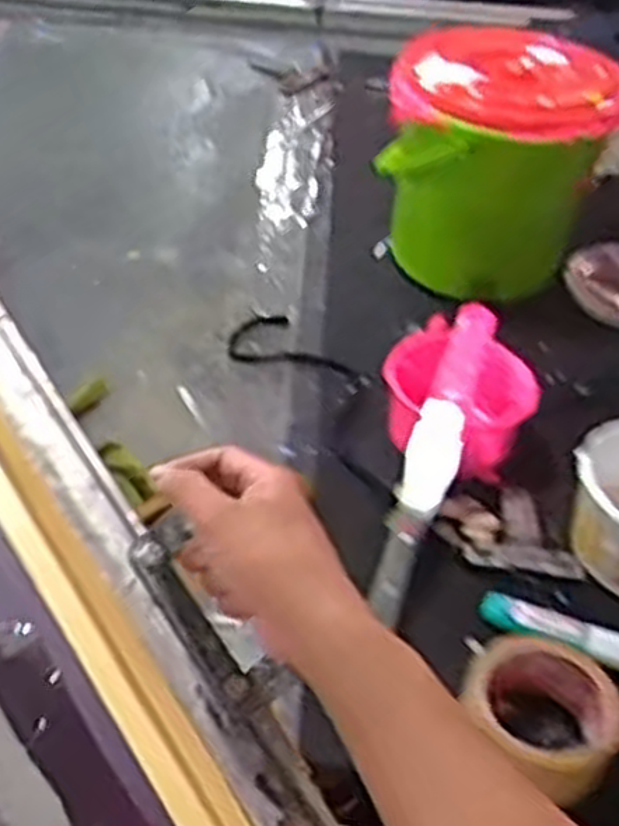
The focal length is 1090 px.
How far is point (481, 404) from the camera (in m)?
0.85
